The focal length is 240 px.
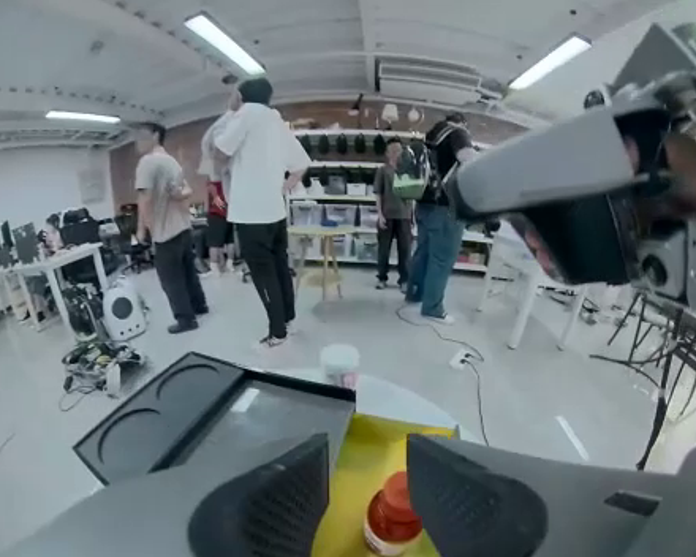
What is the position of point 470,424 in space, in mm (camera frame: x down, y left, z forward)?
(725, -610, 960)

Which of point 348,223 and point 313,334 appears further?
point 348,223

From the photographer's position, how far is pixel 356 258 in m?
3.458

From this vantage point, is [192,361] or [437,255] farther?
[437,255]

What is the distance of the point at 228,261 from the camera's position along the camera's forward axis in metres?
3.481

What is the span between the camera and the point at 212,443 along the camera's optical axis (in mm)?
184

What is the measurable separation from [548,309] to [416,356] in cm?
207.8

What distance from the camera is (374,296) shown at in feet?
8.243

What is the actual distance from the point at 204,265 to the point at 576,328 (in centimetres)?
485.5

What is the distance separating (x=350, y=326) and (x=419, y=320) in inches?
24.74

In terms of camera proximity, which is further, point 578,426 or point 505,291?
point 505,291

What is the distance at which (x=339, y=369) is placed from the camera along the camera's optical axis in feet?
0.993

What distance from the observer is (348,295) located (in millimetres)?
2552

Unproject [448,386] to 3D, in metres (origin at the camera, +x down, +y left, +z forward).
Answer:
(0.631, -0.588, 1.230)

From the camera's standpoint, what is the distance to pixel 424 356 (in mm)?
1520

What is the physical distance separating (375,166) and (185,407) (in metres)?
3.345

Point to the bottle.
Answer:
(393, 513)

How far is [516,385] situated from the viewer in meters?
1.190
